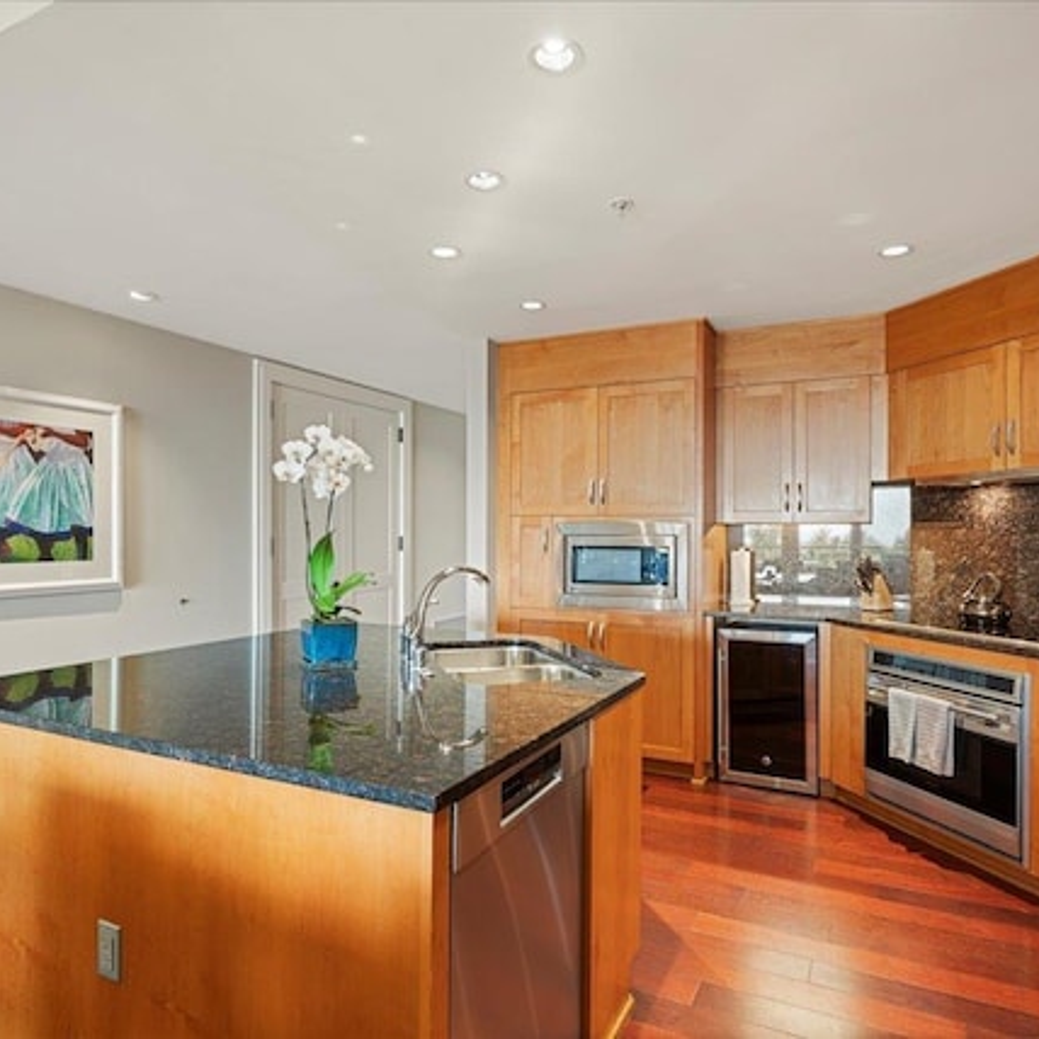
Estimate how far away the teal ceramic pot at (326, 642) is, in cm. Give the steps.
Opposite edges: (300, 641), (358, 641)
Physical size: about 16.9 cm
Apparent size = 358 - 300 = 58 px
Focal length: about 730 px
Depth = focal length * physical size / apparent size = 730 * 16.9 / 58 = 212.7 cm
